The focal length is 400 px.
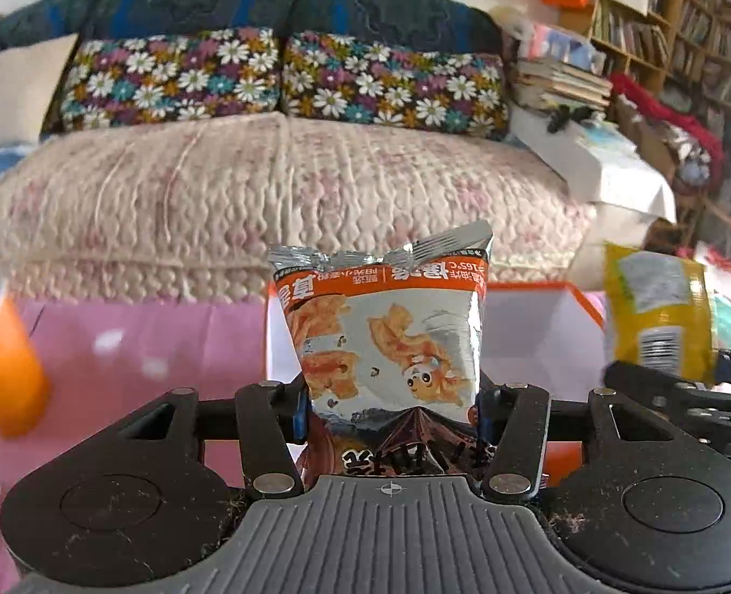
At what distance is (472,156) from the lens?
3.249ft

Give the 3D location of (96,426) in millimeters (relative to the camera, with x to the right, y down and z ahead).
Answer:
(-231, 113, 273)

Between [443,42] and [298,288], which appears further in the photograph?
[443,42]

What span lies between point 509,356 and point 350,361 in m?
0.295

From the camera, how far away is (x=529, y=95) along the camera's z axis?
1154mm

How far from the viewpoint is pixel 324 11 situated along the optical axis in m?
1.073

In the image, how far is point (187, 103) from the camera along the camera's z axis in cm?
95.5

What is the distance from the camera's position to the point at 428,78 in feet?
3.717

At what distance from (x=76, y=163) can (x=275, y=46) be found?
2.304 ft

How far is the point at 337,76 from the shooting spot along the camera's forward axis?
1.074 metres

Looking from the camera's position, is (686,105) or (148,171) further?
(686,105)

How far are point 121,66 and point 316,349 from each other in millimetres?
1275

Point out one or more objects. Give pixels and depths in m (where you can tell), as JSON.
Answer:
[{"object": "open orange box", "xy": [538, 334], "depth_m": 0.376}, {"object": "pink tablecloth", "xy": [146, 344], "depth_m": 0.355}, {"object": "yellow packet", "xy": [656, 312]}]

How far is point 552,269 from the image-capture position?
3.115ft

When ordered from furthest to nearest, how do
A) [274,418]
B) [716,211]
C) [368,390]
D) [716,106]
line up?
1. [716,106]
2. [716,211]
3. [368,390]
4. [274,418]

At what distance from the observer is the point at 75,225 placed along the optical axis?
0.604 metres

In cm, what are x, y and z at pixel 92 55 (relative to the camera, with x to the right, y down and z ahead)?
(-87.4, -72.3, 85.4)

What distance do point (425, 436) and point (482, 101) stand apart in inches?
51.05
